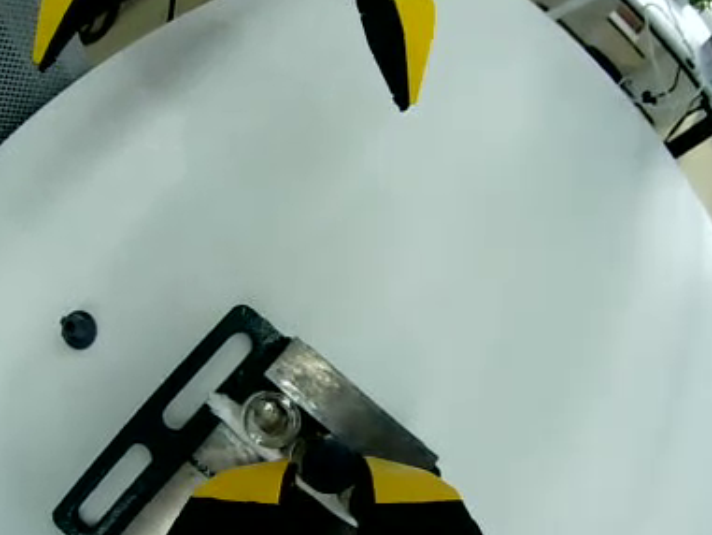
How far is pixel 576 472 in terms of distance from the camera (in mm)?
220

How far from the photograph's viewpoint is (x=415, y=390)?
0.201 m

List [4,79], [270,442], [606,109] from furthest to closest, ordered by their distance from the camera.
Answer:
[606,109]
[4,79]
[270,442]

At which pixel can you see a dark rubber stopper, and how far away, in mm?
[327, 462], 115 mm

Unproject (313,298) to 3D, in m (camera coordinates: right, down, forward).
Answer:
(-0.021, 0.016, 0.198)

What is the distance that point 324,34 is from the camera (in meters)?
0.256

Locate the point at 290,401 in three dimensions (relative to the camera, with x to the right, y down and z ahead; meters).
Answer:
(-0.023, 0.048, 0.136)

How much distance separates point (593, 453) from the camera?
229 mm

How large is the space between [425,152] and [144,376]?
0.690 ft

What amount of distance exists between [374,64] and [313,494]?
0.876ft

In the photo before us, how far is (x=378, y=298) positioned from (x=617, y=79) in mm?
1933

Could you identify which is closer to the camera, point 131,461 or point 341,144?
point 131,461

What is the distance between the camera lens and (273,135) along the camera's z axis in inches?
8.58

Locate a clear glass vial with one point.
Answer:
[258,419]

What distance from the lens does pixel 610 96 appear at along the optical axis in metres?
0.381

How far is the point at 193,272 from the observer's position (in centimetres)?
18.3

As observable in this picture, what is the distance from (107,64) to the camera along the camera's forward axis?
198mm

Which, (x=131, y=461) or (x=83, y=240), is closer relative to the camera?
(x=131, y=461)

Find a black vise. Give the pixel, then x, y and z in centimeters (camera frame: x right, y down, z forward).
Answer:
(135, 479), at (-10.1, 10.0, 14.5)

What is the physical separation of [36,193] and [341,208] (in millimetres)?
176
